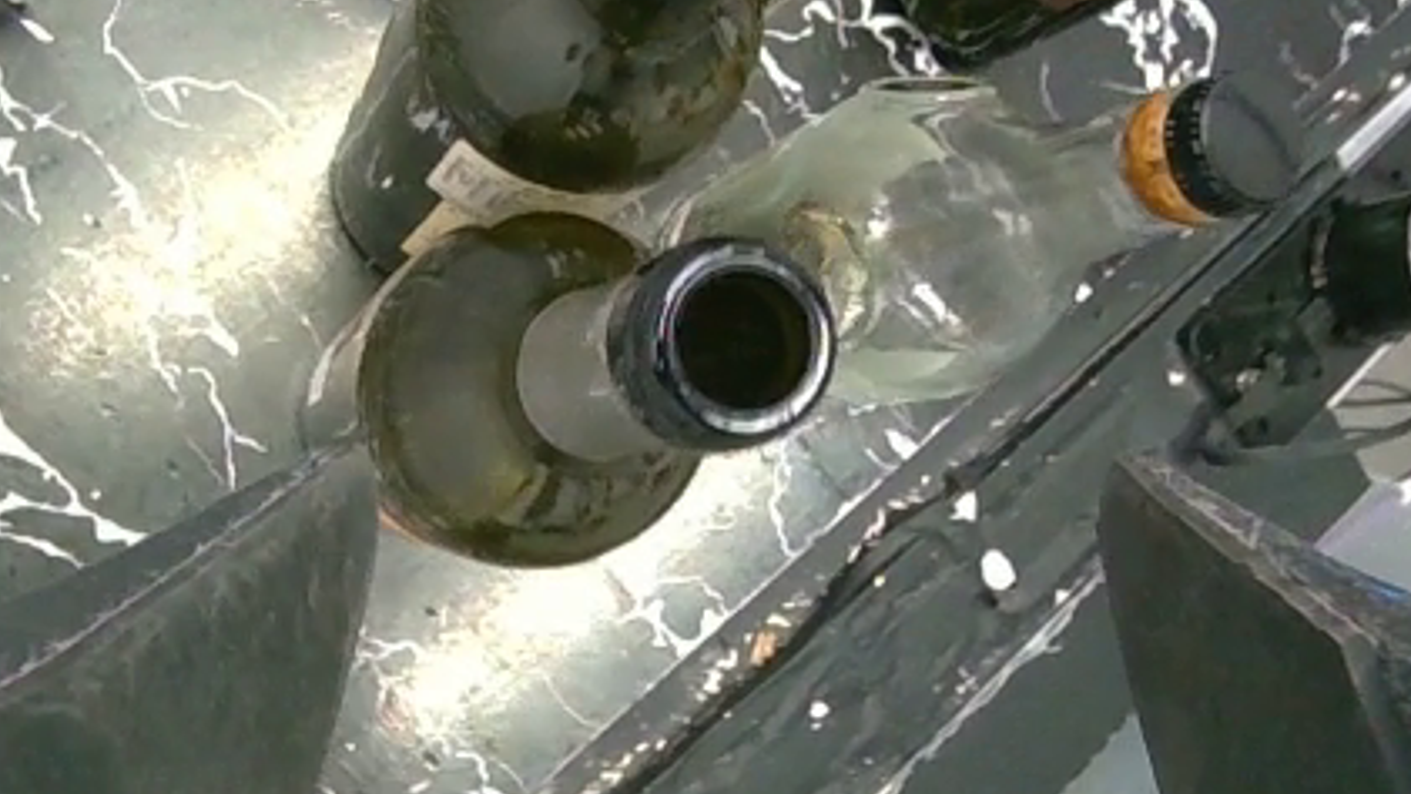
Counting pixel rows from the top of the image, which of the wine bottle at pixel [534, 383] or the black cap at pixel [1235, 139] has the lower row index?
the black cap

Working up from the photo's lower edge, would the black cap at pixel [1235, 139] be met later than the wine bottle at pixel [534, 383]?
yes

If you trim the photo inward from its right edge, which gets cut off first, the wine bottle at pixel [534, 383] or the black cap at pixel [1235, 139]?
the black cap

If the wine bottle at pixel [534, 383] and the black cap at pixel [1235, 139] are sorted by x with reverse=True, which ends up last, the wine bottle at pixel [534, 383] or the black cap at pixel [1235, 139]?
the wine bottle

